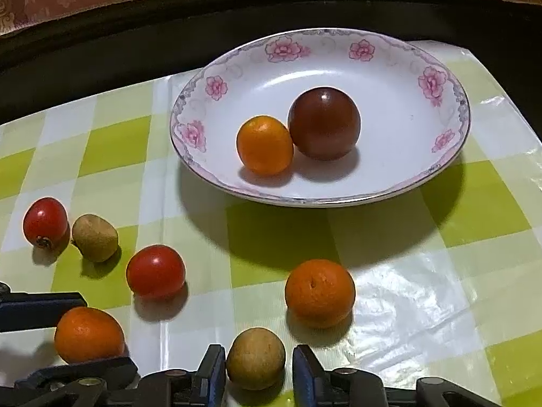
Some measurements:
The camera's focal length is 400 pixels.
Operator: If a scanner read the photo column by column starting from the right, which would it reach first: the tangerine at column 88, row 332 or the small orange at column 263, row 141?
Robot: the small orange
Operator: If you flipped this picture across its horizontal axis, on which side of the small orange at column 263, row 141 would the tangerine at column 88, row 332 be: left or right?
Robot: left
